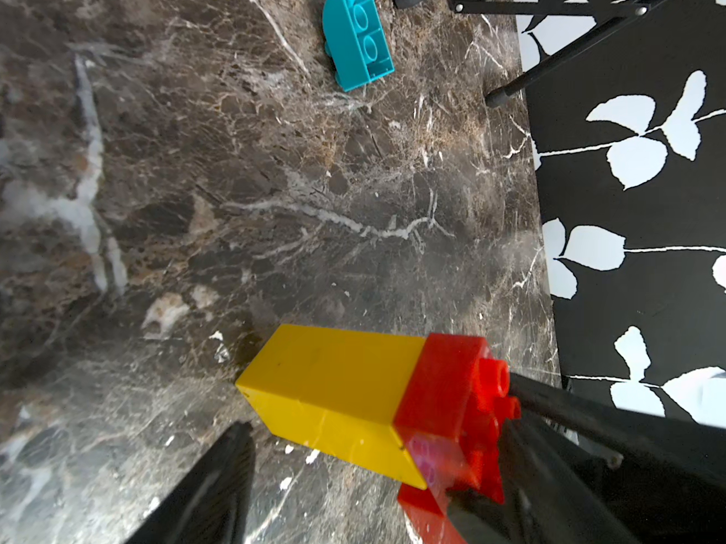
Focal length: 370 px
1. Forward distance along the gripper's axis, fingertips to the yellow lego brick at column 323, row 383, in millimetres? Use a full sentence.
For the fingertips to be even with the yellow lego brick at column 323, row 383, the arm must advance 28 mm.
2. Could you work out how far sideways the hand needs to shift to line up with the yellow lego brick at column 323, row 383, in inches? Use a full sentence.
The sideways correction needed to align the end effector with the yellow lego brick at column 323, row 383 is 0.6 in to the left.
